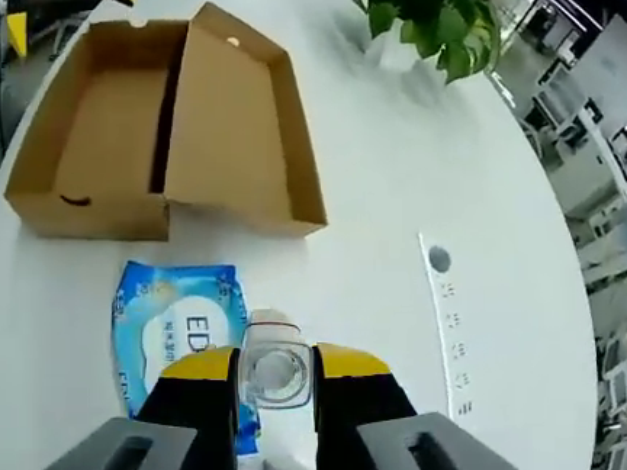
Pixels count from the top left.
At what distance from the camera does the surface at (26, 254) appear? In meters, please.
about 0.216 m
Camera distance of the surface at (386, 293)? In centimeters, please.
about 35.0 cm
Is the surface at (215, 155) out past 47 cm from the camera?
no
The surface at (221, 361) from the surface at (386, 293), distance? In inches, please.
about 11.1 in
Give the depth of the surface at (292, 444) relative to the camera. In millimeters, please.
about 247 mm
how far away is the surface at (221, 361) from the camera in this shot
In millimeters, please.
about 97 mm
